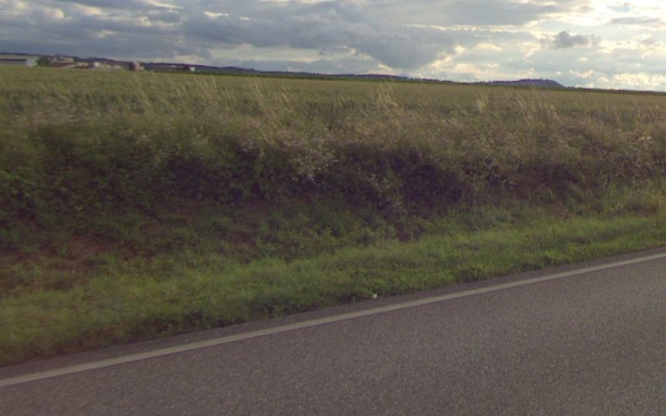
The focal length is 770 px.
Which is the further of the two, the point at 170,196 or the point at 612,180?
the point at 612,180

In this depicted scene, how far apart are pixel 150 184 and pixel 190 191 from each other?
507 millimetres

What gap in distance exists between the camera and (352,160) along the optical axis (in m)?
11.7

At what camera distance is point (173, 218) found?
9863 millimetres

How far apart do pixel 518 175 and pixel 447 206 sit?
1729 mm

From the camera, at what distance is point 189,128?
10945 millimetres

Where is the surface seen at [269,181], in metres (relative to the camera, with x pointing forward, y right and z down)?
(10.67, -0.81, -0.34)

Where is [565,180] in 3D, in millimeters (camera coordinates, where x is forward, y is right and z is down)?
(13300, 4099, -432)

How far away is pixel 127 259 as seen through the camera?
9.15m

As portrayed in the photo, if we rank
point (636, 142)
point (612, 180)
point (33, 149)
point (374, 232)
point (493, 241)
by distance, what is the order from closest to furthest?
1. point (493, 241)
2. point (33, 149)
3. point (374, 232)
4. point (612, 180)
5. point (636, 142)

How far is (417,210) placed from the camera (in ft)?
37.7

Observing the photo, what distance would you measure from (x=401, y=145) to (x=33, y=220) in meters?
5.13

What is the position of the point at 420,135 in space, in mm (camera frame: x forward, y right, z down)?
(11770, 1342, -1048)

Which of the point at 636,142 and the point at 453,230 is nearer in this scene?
the point at 453,230

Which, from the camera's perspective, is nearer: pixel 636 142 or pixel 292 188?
pixel 292 188

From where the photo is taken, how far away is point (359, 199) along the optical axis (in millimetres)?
11236

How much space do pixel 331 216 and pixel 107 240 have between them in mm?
2789

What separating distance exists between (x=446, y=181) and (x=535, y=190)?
193 centimetres

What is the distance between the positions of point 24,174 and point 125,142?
1191 millimetres

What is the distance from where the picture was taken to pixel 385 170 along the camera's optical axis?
1153 cm

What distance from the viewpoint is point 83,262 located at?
900 cm

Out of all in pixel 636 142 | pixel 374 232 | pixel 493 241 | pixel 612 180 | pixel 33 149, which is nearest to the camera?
pixel 493 241

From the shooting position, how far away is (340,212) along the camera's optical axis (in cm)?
1073
